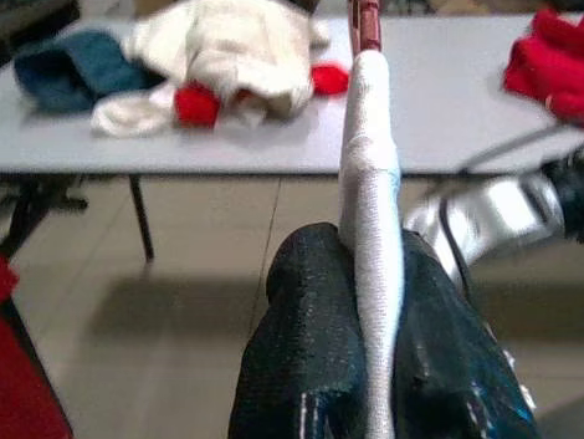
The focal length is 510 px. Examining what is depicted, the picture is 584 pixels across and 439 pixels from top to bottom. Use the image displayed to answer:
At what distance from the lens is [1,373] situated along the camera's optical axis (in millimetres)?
805

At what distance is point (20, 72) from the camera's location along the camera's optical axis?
78.9cm

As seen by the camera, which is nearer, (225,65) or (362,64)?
(362,64)

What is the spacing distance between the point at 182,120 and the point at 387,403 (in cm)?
72.1

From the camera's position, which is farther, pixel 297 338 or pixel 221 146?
pixel 221 146

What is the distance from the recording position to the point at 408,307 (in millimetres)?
68

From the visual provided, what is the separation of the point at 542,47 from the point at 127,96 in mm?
697

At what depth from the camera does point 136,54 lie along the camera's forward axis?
86.6 cm

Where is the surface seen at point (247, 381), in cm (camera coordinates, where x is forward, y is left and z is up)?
(6.4, 0.5, -2.0)

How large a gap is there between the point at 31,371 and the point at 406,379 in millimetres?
919

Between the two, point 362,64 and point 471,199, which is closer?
point 362,64

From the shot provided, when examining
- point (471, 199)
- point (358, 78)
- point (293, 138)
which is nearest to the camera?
point (358, 78)

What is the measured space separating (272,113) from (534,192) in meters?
0.491

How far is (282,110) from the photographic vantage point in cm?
76.3

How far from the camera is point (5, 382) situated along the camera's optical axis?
815mm

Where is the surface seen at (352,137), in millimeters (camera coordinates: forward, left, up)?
(87, -11, 14)

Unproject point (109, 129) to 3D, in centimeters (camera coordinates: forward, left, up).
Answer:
(75.5, 26.6, 13.2)

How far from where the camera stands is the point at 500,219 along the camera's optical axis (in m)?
0.348

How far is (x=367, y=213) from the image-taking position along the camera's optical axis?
0.078m

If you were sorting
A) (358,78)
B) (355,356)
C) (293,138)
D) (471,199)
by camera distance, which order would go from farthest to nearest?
(293,138)
(471,199)
(358,78)
(355,356)

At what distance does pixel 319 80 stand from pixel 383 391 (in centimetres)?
81.9

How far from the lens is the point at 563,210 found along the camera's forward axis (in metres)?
0.351
